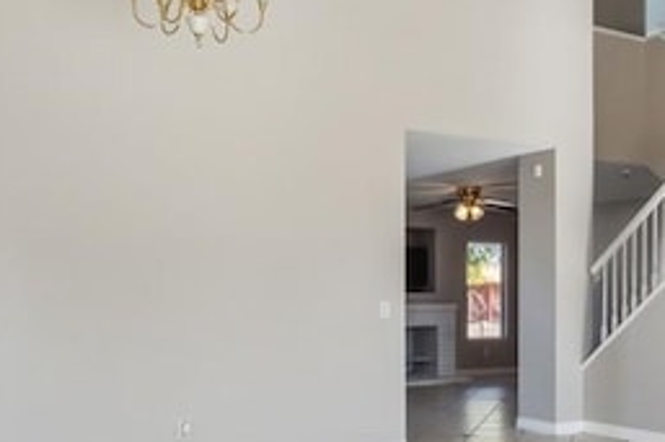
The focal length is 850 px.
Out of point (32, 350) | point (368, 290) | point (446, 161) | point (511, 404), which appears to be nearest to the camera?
point (32, 350)

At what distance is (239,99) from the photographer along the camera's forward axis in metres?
5.89

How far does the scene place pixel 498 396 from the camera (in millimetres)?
9807

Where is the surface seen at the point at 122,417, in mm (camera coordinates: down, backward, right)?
(1232, -5396, -1273)

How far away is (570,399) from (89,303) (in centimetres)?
400

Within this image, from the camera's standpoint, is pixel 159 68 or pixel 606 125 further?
pixel 606 125

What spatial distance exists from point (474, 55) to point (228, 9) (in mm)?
2059

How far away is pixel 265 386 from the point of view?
19.1 ft

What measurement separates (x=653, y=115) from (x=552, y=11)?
191 centimetres

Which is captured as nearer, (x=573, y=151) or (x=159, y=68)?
(x=159, y=68)

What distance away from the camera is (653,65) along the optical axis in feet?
27.6

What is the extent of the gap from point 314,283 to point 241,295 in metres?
0.54

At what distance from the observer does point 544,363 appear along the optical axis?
708cm

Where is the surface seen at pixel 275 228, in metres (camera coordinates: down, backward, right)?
(0.07, -5.93, -0.36)

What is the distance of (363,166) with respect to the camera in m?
6.25

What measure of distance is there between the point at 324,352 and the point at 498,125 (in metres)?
2.35

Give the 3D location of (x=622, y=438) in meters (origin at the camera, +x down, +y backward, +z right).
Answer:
(1.78, -6.60, 2.38)

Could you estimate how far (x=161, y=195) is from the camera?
5.61 metres

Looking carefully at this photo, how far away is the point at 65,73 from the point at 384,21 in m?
2.27

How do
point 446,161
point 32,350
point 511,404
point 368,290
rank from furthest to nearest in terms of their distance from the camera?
1. point 511,404
2. point 446,161
3. point 368,290
4. point 32,350

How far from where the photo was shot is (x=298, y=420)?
5909mm

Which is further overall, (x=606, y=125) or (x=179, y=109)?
(x=606, y=125)

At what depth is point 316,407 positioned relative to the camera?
5978mm
